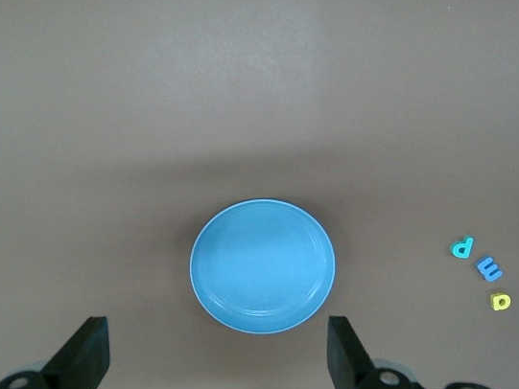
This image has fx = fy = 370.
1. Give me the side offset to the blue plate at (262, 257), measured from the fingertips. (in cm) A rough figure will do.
4 cm right.
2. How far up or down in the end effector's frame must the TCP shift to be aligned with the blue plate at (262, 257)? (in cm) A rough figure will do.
7 cm down.
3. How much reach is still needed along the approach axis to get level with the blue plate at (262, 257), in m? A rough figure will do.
0.35 m.
